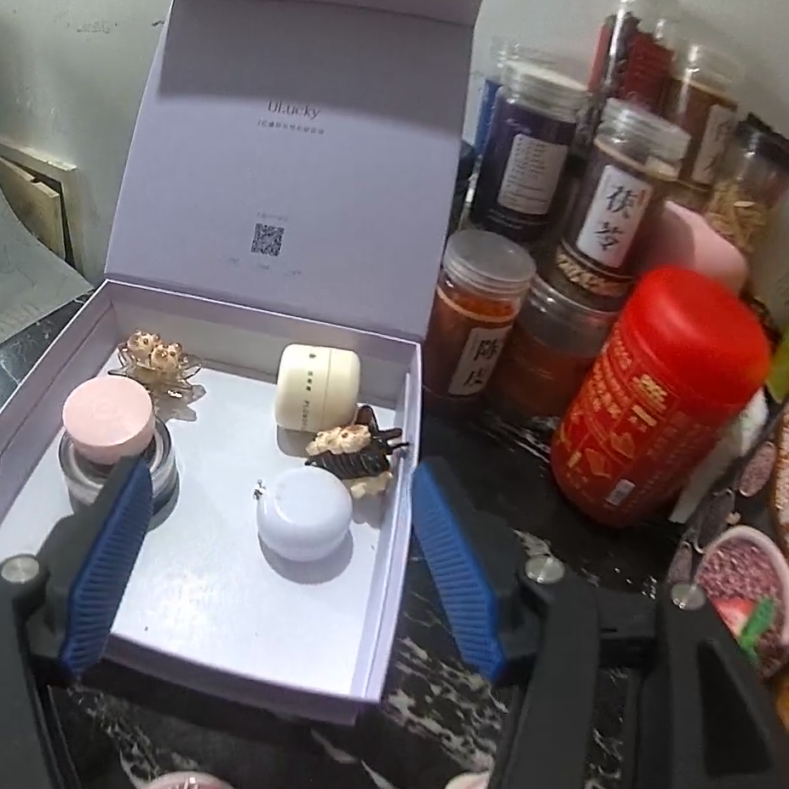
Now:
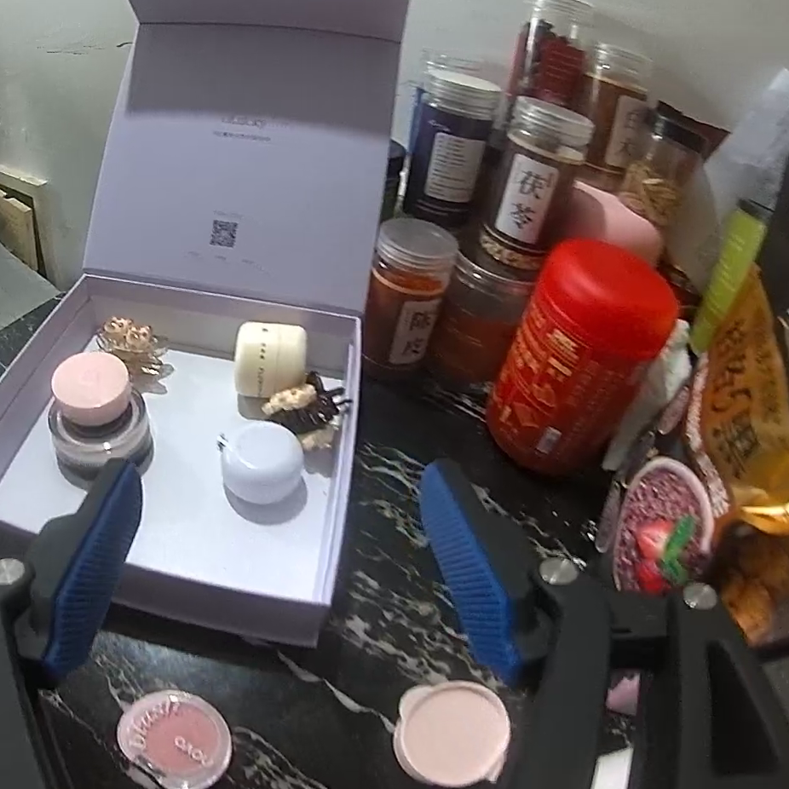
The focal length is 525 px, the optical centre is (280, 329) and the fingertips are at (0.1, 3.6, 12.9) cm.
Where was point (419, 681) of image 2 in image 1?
[464, 764]
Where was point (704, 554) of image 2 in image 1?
[783, 646]
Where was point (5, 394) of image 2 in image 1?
[22, 405]
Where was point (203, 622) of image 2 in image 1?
[229, 694]
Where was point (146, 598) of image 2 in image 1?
[164, 665]
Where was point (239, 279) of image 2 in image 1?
[284, 293]
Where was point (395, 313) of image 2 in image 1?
[461, 341]
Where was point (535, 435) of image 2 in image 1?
[606, 486]
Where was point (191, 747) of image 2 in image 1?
out of view
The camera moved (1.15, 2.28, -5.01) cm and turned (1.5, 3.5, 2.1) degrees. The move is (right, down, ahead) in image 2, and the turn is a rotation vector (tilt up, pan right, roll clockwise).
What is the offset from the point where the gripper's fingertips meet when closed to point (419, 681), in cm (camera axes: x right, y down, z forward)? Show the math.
Same point in image 1: (464, 764)
Lens distortion: too large to triangulate
Estimated depth ≈ 22.9 cm
Right of the camera ≈ 7.5 cm
Down from the camera ≈ 19.0 cm
Offset = (right, down, depth) - fingertips = (7.5, 19.0, 22.9) - (0.1, 3.6, 12.9) = (7.4, 15.4, 10.0) cm
Between the fingers? no
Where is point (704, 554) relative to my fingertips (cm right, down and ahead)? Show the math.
Same point in image 1: (783, 646)
Lens distortion: too large to triangulate
Estimated depth ≈ 16.6 cm
Right of the camera ≈ 19.6 cm
Down from the camera ≈ 10.4 cm
Offset = (right, down, depth) - fingertips = (19.6, 10.4, 16.6) - (0.1, 3.6, 12.9) = (19.5, 6.8, 3.7) cm
Between the fingers? no
